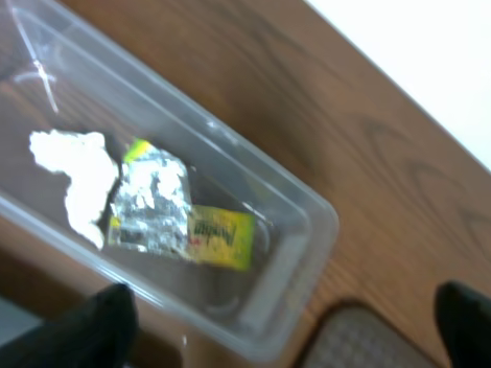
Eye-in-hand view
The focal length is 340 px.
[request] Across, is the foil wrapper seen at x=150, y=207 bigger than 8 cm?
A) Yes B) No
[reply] B) No
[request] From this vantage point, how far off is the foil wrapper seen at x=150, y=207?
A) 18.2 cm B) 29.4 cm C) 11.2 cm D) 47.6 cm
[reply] B) 29.4 cm
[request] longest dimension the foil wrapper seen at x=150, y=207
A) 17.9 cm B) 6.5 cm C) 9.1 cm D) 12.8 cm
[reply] C) 9.1 cm
